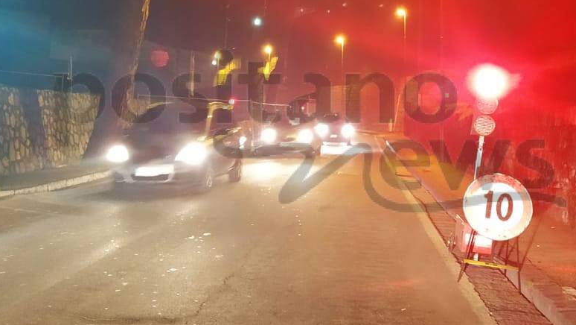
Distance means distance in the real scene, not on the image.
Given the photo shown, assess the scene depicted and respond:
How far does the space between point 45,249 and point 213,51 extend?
34959 millimetres

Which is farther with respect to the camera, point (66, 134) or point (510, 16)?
point (66, 134)

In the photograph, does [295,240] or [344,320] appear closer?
[344,320]

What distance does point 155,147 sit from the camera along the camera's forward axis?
13.7 metres

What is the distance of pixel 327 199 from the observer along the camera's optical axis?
13.6 m

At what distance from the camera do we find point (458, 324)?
5684 millimetres

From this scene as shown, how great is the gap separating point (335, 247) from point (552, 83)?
4.79m

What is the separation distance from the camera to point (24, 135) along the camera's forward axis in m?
17.4

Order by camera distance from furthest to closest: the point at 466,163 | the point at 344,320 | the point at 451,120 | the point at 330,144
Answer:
the point at 330,144 > the point at 451,120 > the point at 466,163 > the point at 344,320

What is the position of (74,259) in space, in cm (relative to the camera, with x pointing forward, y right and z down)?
(796, -254, 114)

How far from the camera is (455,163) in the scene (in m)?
21.6

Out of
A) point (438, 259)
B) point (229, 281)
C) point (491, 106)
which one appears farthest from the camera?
point (491, 106)

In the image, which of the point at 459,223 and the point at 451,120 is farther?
the point at 451,120

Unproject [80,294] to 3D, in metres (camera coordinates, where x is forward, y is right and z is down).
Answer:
(6.40, -1.98, 1.26)

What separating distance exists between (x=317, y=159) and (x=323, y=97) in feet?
104

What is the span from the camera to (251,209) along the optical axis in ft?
39.4

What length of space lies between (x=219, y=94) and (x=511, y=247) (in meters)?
34.8

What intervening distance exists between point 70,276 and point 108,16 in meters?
21.9

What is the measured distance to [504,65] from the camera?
14.0 metres

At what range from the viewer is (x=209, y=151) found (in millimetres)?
14241

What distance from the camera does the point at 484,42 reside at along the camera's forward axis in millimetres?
15777

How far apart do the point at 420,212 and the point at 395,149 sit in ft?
59.1

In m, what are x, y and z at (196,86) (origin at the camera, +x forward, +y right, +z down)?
(39.49, -5.53, -4.57)
